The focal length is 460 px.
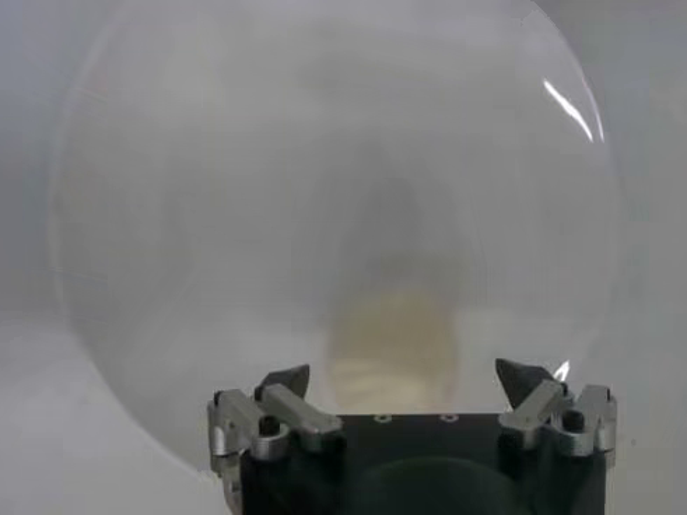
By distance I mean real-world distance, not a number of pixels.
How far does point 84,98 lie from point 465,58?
0.655ft

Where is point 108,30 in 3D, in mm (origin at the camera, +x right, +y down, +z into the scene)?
(-117, -113, 242)

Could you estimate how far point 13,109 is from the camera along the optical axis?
0.779 ft

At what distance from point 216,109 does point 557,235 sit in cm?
21.6

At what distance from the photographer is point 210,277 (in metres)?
0.254

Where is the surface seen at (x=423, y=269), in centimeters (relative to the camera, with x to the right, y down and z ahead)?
(4.9, 0.7, 27.6)

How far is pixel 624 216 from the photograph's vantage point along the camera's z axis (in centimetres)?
30.2

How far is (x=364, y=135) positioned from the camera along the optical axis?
264 mm

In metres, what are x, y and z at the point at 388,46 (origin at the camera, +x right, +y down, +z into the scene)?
(0.026, -0.118, 0.259)

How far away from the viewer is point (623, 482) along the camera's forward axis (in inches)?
12.70

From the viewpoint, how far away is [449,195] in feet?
0.905

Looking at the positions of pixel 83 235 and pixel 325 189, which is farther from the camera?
pixel 325 189

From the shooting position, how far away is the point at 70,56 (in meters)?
0.240

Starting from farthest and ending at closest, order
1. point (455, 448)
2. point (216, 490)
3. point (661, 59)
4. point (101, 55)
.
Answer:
point (661, 59)
point (216, 490)
point (101, 55)
point (455, 448)

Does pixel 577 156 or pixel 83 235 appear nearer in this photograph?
pixel 83 235

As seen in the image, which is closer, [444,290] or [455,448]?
[455,448]

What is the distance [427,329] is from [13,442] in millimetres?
226

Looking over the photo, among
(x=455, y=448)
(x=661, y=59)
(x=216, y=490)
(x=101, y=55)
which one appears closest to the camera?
(x=455, y=448)

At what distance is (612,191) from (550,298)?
0.085 meters

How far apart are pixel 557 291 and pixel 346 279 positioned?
13.9 centimetres

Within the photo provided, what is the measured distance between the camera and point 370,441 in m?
0.151

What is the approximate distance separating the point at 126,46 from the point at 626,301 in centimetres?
33.9

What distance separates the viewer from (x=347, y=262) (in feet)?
0.877
